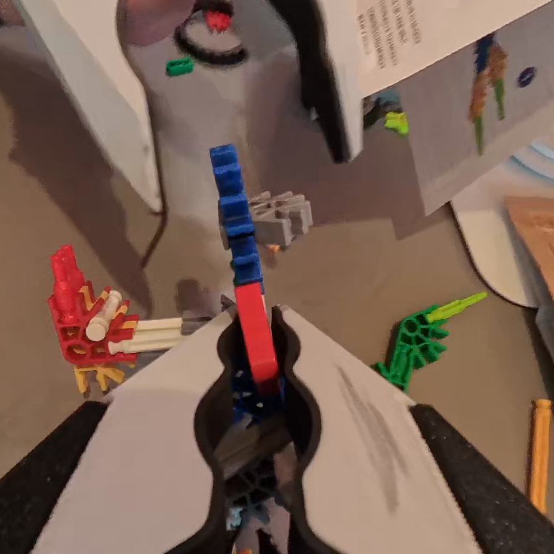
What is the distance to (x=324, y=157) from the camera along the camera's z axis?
0.903ft

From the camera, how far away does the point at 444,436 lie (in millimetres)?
85

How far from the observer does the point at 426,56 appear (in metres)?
0.153

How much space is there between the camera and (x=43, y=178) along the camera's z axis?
0.234m

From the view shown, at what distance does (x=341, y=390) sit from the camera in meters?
0.097

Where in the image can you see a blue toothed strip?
(236,211)

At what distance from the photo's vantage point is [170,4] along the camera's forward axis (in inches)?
7.46
